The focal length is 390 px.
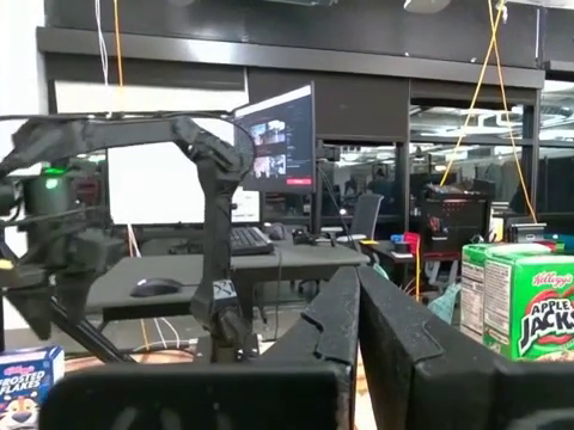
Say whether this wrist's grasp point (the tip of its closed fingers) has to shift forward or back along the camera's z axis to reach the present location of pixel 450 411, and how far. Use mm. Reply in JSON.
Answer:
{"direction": "back", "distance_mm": 63}

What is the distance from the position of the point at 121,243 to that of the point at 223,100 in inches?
130.71

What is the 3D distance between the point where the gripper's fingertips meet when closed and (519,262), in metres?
0.253

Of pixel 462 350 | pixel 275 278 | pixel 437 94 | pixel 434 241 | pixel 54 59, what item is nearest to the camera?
pixel 462 350

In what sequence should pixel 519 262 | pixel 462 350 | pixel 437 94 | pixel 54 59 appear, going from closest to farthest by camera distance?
pixel 462 350 → pixel 519 262 → pixel 54 59 → pixel 437 94

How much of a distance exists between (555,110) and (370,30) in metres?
2.447

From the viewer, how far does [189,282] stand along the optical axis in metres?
1.163

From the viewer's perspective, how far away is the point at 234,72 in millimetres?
3662

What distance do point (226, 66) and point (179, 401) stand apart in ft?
12.828

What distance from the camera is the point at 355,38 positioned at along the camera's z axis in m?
3.740

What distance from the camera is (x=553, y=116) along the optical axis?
425.1cm

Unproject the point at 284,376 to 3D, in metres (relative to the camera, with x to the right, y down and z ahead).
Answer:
(0.000, 0.014, 0.035)

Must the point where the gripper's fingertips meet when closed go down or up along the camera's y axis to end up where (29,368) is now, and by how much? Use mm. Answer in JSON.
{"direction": "down", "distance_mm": 184}

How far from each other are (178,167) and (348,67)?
1863mm

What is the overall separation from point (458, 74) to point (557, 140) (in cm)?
154.9

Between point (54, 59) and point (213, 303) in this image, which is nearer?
point (213, 303)

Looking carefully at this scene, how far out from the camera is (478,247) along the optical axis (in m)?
0.371

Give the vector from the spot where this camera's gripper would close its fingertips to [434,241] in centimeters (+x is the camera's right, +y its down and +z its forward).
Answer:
(98.0, 16.3, 243.4)

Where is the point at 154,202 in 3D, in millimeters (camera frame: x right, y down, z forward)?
(-1142, -110, 3515)

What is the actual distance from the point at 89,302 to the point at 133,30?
316.3cm

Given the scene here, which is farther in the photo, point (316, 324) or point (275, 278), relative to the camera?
point (275, 278)

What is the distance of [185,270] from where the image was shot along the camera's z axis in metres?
1.335

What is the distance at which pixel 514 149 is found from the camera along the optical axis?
4.117 metres

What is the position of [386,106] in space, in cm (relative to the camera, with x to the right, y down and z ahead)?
(100.9, -108.8, 382.2)

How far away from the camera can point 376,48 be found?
3.768 meters

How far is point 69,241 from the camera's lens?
1.715 ft

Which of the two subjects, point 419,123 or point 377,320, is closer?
point 377,320
